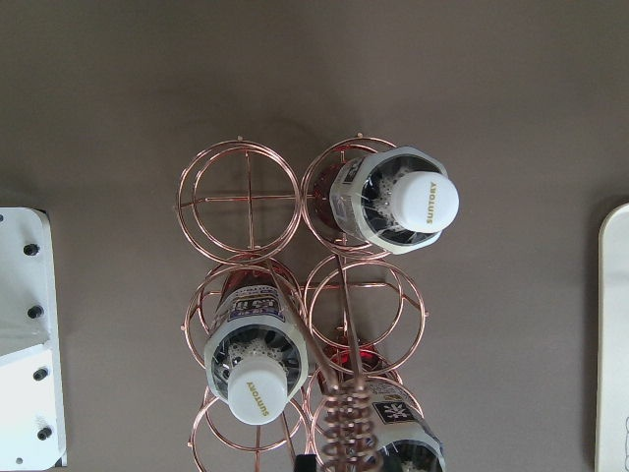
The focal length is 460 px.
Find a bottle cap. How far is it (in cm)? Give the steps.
Position in the image: (425, 197)
Opposite edges: (390, 199), (458, 205)
Size in the image = √((458 - 390)² + (205 - 199)²) = 68 px
Real size ≈ 3.4 cm
Distance from the camera = focal length · real size / size in the image = 460 · 3.4 / 68 = 23.0 cm
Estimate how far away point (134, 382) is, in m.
0.452
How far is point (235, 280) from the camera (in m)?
0.380
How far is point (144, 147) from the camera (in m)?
0.431
